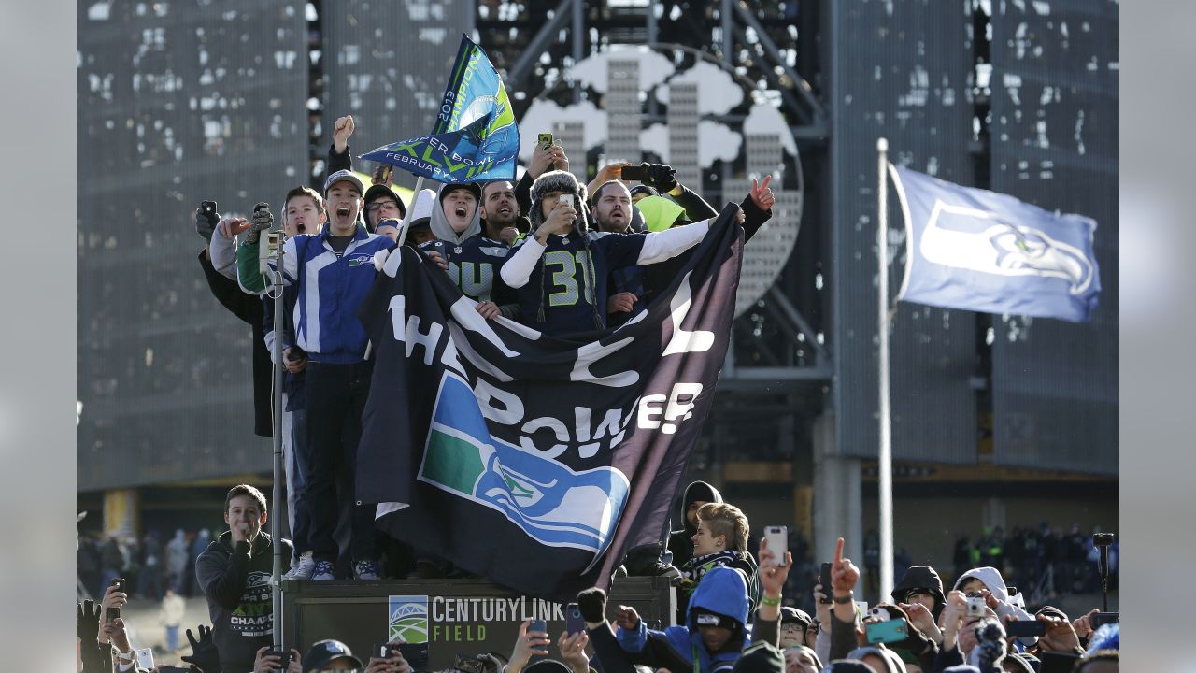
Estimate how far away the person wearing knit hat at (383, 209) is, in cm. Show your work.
Opposite edges: (373, 184), (373, 231)
Real span ≈ 26.9 cm
Span in the image = 231 - 184 = 47 px
Focal length ≈ 3530 px
Distance from the camera = focal length * real span / span in the image = 3530 * 26.9 / 47 = 2020.4 cm
